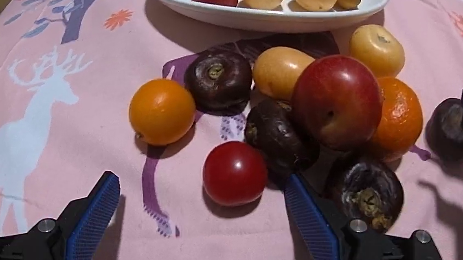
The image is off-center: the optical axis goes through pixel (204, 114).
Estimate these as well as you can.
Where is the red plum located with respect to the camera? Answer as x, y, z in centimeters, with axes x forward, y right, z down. [8.2, 5.0, -0.3]
